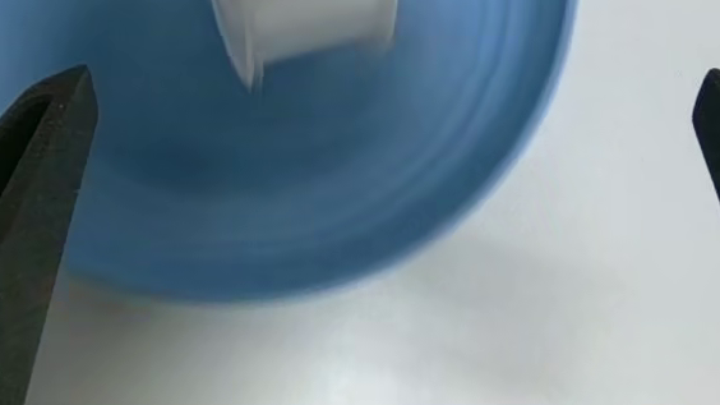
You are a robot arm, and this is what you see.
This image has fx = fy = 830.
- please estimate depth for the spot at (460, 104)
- ~256 mm.
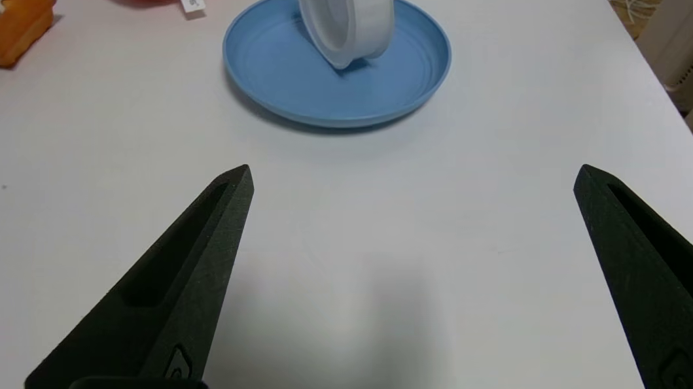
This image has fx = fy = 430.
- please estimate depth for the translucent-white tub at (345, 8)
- ~338 mm.
